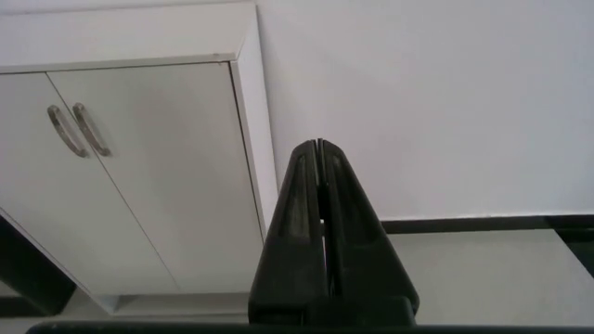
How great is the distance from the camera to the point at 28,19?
1.963 ft

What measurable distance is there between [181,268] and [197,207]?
32.1 cm

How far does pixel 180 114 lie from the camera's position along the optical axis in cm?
54.7

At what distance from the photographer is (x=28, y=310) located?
3.368 feet

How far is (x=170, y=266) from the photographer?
933 millimetres

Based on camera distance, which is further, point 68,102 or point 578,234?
point 578,234

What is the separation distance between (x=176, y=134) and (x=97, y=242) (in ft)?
1.595

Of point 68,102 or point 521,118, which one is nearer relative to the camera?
point 68,102

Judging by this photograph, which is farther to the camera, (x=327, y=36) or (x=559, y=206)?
(x=559, y=206)

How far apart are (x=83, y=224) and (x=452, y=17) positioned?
3.341 feet

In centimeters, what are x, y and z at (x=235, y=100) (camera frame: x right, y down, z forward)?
(-10.6, -11.5, 53.2)

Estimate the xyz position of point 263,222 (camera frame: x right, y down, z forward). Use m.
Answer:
(-0.084, 0.143, 0.780)

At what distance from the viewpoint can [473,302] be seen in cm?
94.8

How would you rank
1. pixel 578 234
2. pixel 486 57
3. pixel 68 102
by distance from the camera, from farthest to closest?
pixel 578 234 → pixel 486 57 → pixel 68 102

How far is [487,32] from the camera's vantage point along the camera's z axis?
701 millimetres

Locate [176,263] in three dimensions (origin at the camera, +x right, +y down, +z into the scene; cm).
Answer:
(-36.2, 29.7, 91.9)

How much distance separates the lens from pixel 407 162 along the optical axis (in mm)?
994

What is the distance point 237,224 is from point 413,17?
2.118 feet

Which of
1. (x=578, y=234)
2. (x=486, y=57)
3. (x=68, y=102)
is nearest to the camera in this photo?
(x=68, y=102)

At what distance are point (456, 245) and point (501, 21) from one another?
72.8 cm

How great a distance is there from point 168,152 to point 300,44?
15.31 inches

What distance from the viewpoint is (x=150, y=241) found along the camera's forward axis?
32.89 inches

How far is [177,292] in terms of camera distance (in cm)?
105.8
